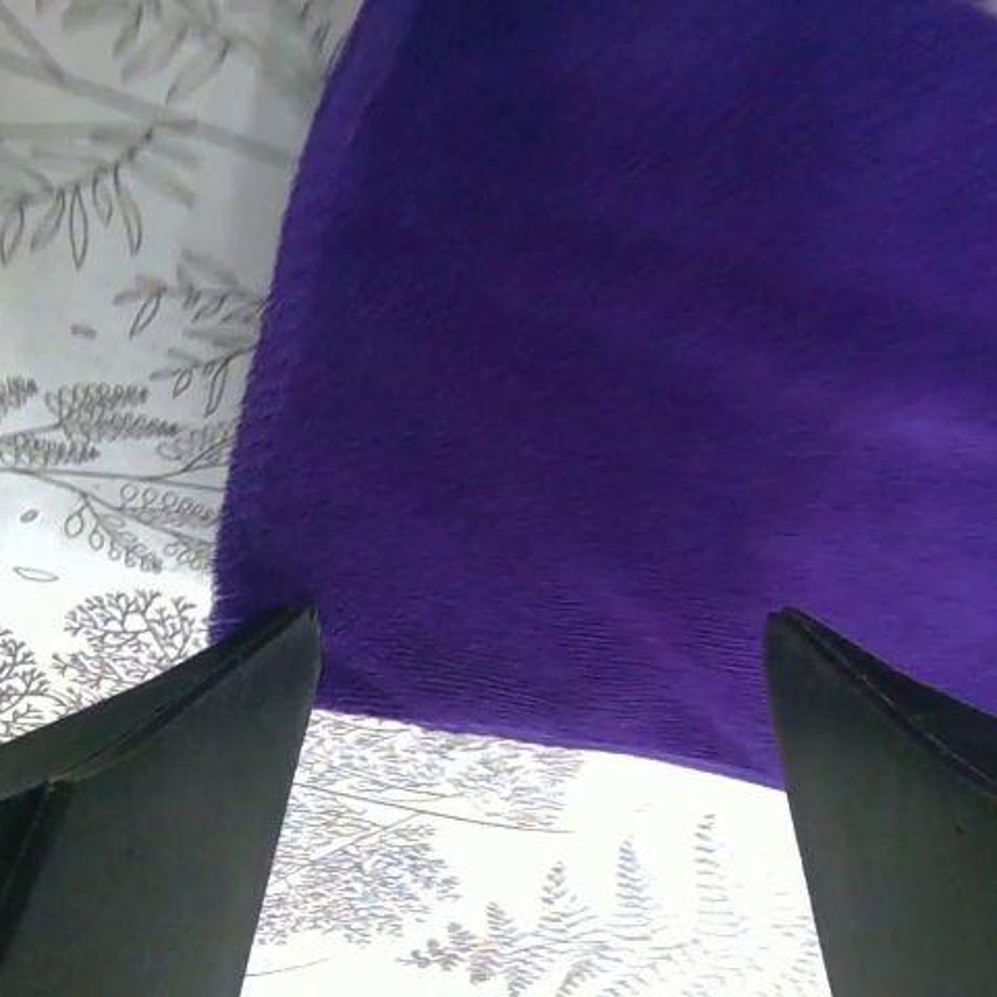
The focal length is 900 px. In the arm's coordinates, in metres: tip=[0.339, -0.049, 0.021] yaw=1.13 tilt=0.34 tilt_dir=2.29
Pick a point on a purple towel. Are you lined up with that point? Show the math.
Purple towel: pixel (786, 312)
Where the gripper would land: (529, 577)
Offset right in the image ≈ 0.040 m
Offset up in the image ≈ 0.048 m
Image right, in the arm's axes = (cos(yaw), sin(yaw)) = (cos(1.13), sin(1.13)) = (0.427, 0.904)
Image up, in the arm's axes = (-sin(yaw), cos(yaw)) = (-0.904, 0.427)
Move = offset right × image right + offset up × image up = 0.040 × (0.427, 0.904) + 0.048 × (-0.904, 0.427) = (-0.026, 0.057) m
Target = tip + move = (0.339, -0.049) + (-0.026, 0.057) = (0.313, 0.008) m
Distance to move = √((-0.026)² + 0.057²) = 0.063 m
Lined up (within 0.02 m)? 0.063 ≥ 0.02, so no
